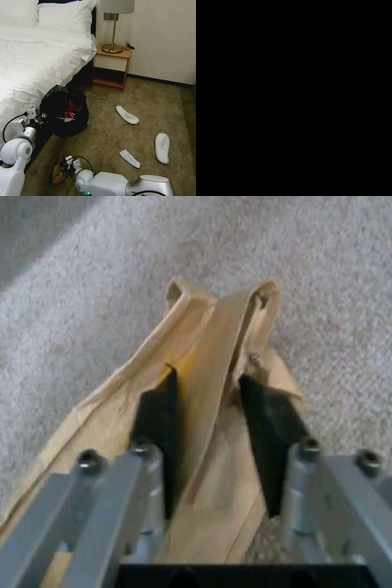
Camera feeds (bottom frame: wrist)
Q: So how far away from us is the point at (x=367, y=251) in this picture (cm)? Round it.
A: approximately 17 centimeters
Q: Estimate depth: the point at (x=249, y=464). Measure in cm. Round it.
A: approximately 13 centimeters
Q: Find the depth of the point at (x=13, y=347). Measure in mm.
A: approximately 223 millimeters
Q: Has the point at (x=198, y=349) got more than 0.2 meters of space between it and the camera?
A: no
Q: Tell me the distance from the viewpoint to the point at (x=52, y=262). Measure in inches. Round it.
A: approximately 10 inches
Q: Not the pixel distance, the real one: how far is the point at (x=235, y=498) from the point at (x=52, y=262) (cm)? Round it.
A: approximately 24 centimeters
